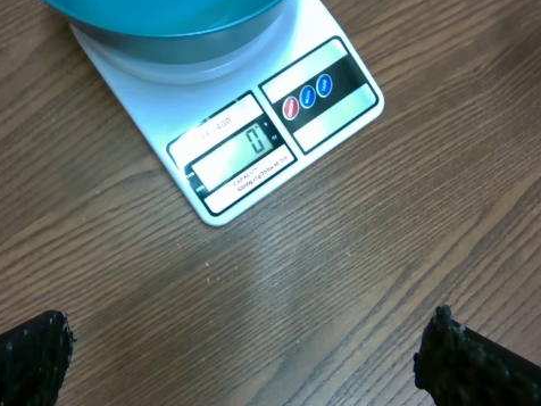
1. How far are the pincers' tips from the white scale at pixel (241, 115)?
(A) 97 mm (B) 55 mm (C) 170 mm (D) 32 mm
(C)
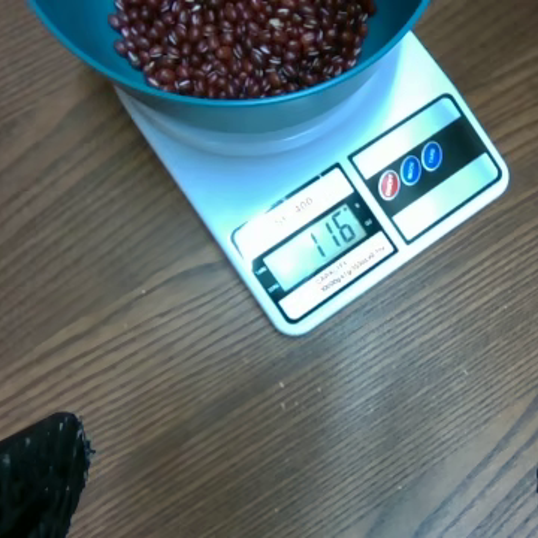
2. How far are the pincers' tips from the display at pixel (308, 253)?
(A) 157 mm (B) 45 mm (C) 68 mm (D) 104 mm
(A)
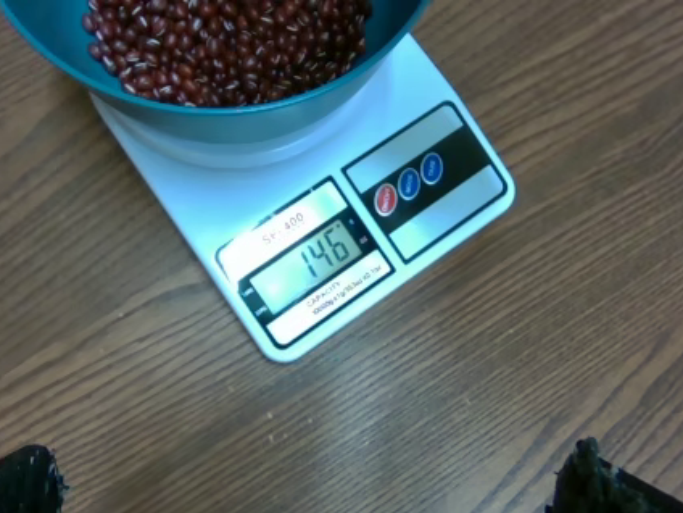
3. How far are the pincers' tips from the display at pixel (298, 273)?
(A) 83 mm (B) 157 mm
(B)
